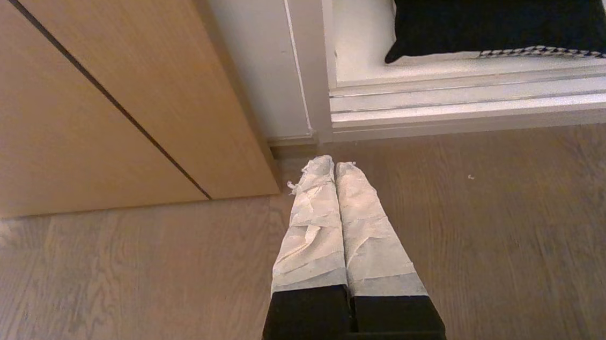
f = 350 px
### What depth would a depth sensor at the camera report for point [550, 98]?
~72.5cm

### So is point [462, 192] further from the camera than 200cm, would you say?
nope

### Point [499, 18] is how far from point [550, 98]?
~19.5cm

### Does point [189, 113] appear closer to the camera than point [471, 294] in this picture?
yep

